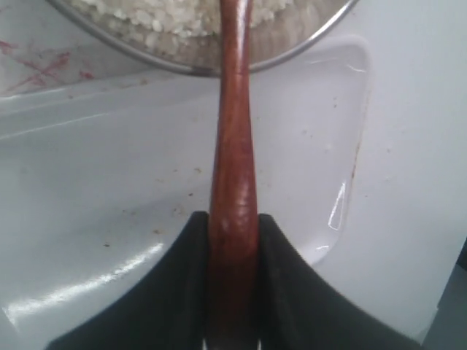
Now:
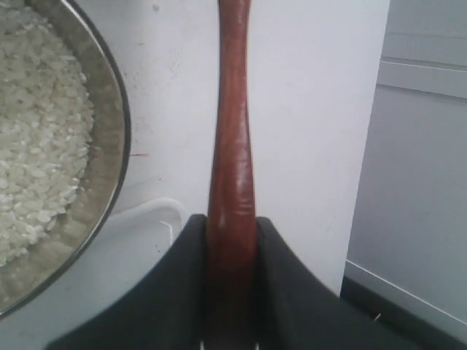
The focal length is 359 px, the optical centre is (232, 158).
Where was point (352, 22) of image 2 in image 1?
out of view
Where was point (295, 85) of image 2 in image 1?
out of view
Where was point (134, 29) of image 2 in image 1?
out of view
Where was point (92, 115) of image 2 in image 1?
out of view
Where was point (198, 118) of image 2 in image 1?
out of view
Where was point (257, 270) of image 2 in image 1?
on the gripper
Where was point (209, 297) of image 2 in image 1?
on the gripper
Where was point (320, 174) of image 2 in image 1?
out of view
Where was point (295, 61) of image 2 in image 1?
out of view
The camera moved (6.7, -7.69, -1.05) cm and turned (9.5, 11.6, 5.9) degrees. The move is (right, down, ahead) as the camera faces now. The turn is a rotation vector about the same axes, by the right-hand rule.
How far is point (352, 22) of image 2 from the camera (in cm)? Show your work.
In image 1: out of view, so can't triangulate
Depth ≈ 39.1 cm
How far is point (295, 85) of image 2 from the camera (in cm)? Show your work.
In image 1: out of view, so can't triangulate
Depth ≈ 34.3 cm
